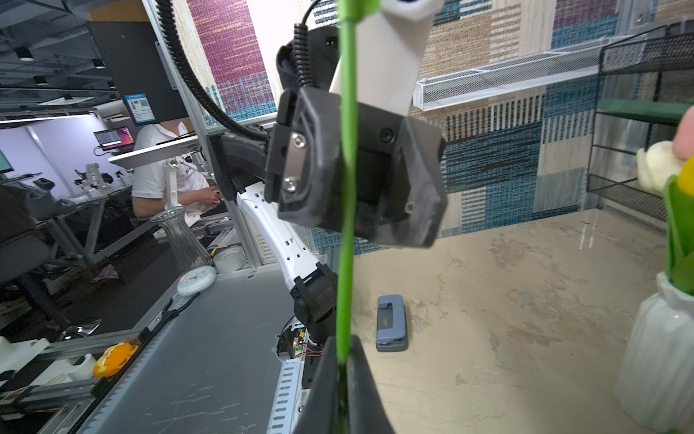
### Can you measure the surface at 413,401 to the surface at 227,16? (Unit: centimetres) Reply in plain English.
From the surface at 413,401 to the surface at 227,16 it is 80.4cm.

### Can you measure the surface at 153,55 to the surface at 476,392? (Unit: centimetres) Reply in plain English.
From the surface at 153,55 to the surface at 476,392 it is 101.7cm.

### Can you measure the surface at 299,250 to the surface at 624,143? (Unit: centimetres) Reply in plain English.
From the surface at 299,250 to the surface at 624,143 it is 82.3cm.

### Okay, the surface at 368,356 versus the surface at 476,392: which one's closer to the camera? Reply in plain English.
Comparing how far the surface at 368,356 and the surface at 476,392 are from the camera, the nearer is the surface at 476,392.

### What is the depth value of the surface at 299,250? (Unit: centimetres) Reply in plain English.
Seen from the camera, the surface at 299,250 lies at a depth of 44.4cm.

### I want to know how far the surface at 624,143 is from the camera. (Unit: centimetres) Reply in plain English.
The estimated depth of the surface at 624,143 from the camera is 60.3cm.

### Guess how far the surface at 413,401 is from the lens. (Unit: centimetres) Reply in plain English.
The distance from the camera to the surface at 413,401 is 36.7cm.

